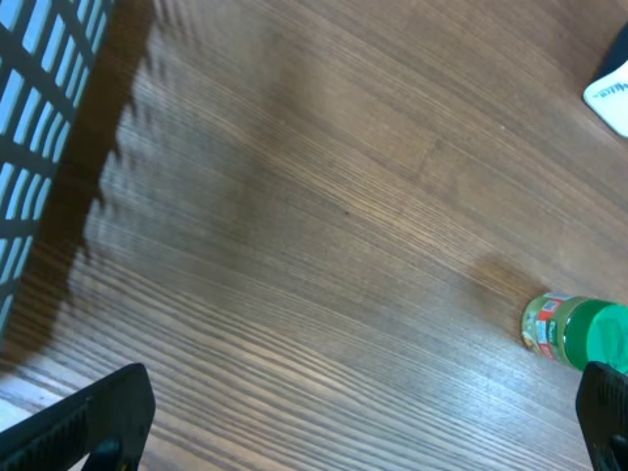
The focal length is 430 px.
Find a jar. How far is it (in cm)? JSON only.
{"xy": [580, 329], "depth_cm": 35.4}
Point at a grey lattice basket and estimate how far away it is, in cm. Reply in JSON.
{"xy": [24, 43], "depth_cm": 17.1}
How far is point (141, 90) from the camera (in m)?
0.317
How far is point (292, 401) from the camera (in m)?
0.353
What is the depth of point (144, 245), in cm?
31.8
